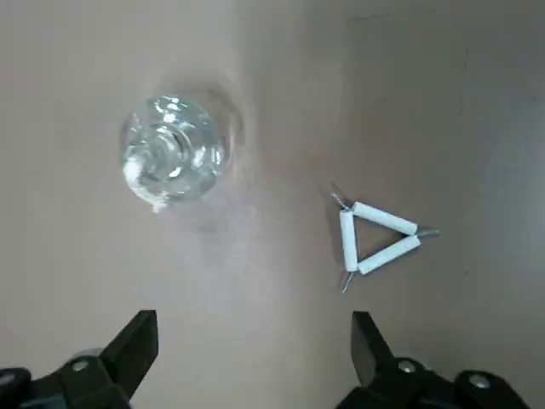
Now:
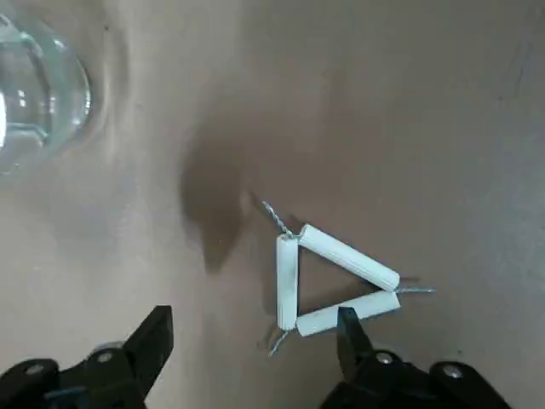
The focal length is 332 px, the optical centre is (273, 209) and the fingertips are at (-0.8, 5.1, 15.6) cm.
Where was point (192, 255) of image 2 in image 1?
[286, 233]
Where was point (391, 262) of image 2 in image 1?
[410, 217]
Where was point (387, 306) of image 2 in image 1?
[412, 245]
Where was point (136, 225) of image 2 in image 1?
[251, 221]
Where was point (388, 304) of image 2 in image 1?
[413, 244]
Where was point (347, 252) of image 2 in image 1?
[383, 216]
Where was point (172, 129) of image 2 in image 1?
[272, 158]
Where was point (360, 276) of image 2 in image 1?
[393, 228]
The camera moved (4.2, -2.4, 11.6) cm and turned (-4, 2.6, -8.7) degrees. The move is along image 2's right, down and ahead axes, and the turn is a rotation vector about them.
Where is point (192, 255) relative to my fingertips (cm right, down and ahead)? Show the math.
Match in image 1: (286, 233)
Lens distortion: small
With the camera's turn undone = (286, 233) rotated by (4, -2.6, 8.7) degrees = (269, 210)
Disparity in x = 269 - 192 = 77 px
Pixels from centre = 269 - 273 = -4 px
Depth = (focal length * move right - pixels from centre * move ahead) / disparity = (332 * 4.2 - (-4) * 11.6) / 77 = (1394.4 - (-46.4)) / 77 = 1440.8 / 77 = 18.7 cm
Right of the camera = (x - centre x) * depth / focal length = (192 - 273) * 18.7 / 332 = -4.6 cm
Down from the camera = (y - centre y) * depth / focal length = (255 - 209) * 18.7 / 332 = 2.6 cm
Offset = (right, down, depth) - fingertips = (-4.6, 2.6, 18.7) - (-0.8, 5.1, 15.6) = (-3.8, -2.5, 3.1) cm
Is that point where the fingertips would close? no
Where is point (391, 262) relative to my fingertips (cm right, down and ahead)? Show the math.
Match in image 1: (410, 217)
Lens distortion: small
With the camera's turn undone = (410, 217) rotated by (4, -2.6, 8.7) degrees = (392, 213)
Disparity in y = 213 - 262 = -49 px
Pixels from centre = 213 - 209 = 4 px
Depth = (focal length * move down - pixels from centre * move ahead) / disparity = (332 * (-2.4) - 4 * 11.6) / (-49) = (-796.8 - 46.4) / (-49) = -843.2 / (-49) = 17.2 cm
Right of the camera = (x - centre x) * depth / focal length = (391 - 273) * 17.2 / 332 = 6.1 cm
Down from the camera = (y - centre y) * depth / focal length = (262 - 209) * 17.2 / 332 = 2.7 cm
Offset = (right, down, depth) - fingertips = (6.1, 2.7, 17.2) - (-0.8, 5.1, 15.6) = (6.9, -2.4, 1.6) cm
Is that point where the fingertips would close? no
